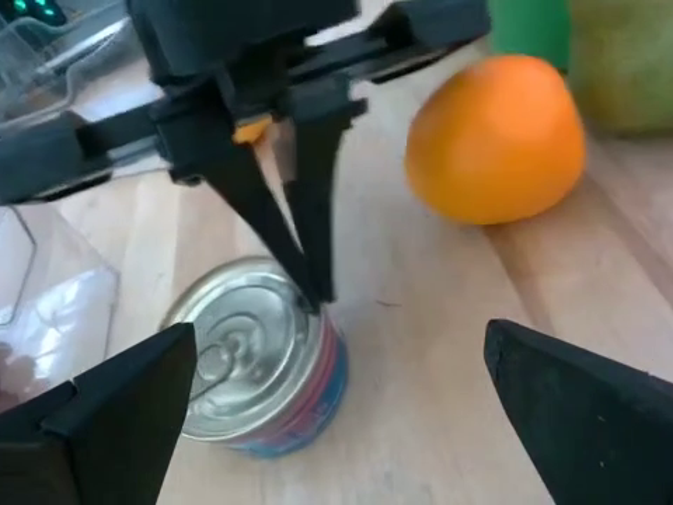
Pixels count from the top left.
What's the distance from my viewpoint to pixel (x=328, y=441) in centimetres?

19.5

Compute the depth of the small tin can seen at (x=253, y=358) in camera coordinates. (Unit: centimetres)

17.9

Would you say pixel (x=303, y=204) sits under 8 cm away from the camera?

no

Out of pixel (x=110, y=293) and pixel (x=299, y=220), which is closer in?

pixel (x=299, y=220)

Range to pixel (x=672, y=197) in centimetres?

20.7

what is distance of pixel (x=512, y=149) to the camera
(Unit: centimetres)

18.4

